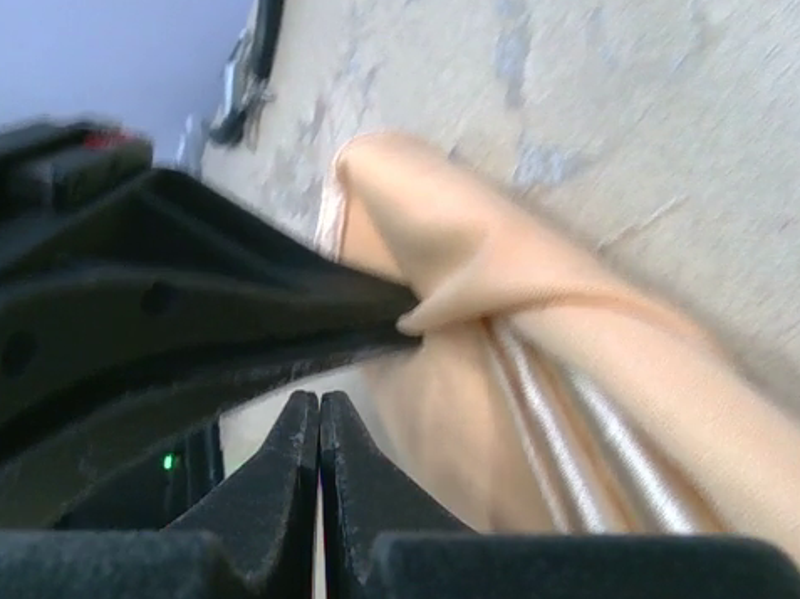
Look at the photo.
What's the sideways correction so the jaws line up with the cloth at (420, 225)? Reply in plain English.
The left/right gap between the gripper fingers and the cloth measures 0.9 inches to the right.

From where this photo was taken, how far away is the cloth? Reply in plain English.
Seen from the camera, the cloth lies at a depth of 6.6 inches.

